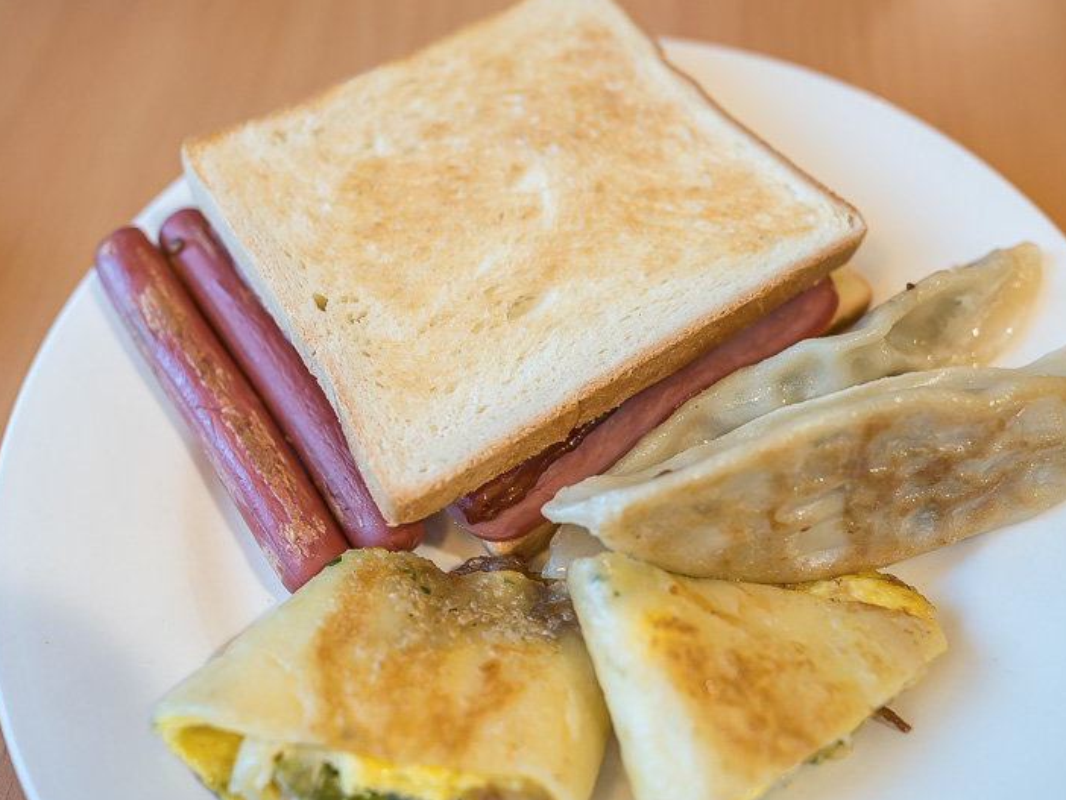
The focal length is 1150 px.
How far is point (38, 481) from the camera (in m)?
0.236
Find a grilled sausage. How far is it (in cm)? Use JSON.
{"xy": [633, 421], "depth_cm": 25.2}
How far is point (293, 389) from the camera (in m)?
0.251
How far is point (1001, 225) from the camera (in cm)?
26.7
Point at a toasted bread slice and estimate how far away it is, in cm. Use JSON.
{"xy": [506, 237], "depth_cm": 26.2}
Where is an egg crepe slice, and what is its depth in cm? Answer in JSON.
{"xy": [401, 703], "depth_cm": 20.2}
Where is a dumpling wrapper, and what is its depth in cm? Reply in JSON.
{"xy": [884, 466], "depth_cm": 22.2}
